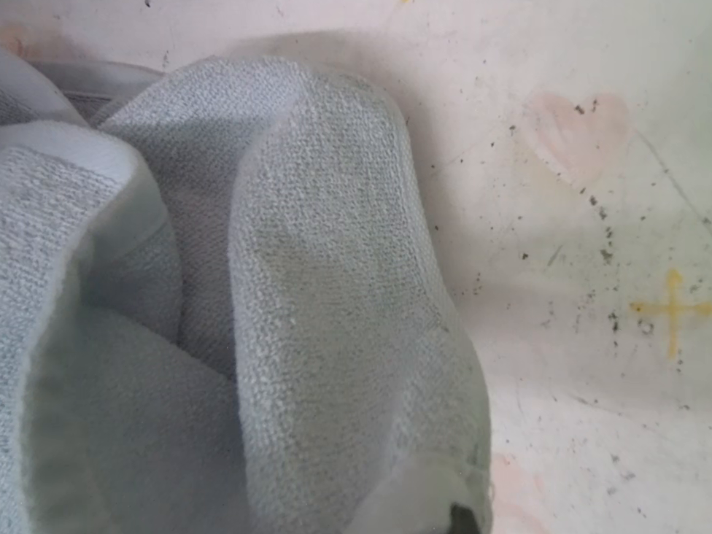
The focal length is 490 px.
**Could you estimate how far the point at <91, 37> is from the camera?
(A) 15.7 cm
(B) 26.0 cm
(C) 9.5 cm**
B

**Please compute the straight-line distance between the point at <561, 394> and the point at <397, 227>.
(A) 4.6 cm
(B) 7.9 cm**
B

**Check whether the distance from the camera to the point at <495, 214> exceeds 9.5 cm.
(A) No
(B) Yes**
B

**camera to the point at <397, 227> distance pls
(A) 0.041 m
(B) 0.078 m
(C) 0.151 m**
C

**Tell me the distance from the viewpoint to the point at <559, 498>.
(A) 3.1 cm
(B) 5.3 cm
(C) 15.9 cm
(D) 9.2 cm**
C

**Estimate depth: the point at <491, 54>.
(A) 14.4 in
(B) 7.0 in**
B

